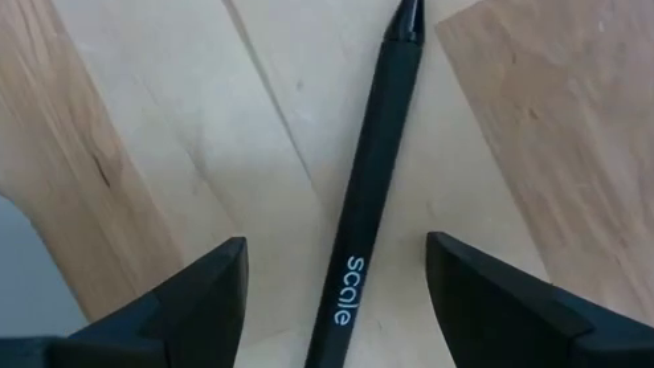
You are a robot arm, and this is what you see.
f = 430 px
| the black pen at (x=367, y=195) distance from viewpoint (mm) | 106 |
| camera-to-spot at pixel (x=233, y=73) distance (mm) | 111 |
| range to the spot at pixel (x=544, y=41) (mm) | 103 |
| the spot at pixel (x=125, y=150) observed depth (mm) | 116 |
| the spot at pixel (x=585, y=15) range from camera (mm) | 102 |
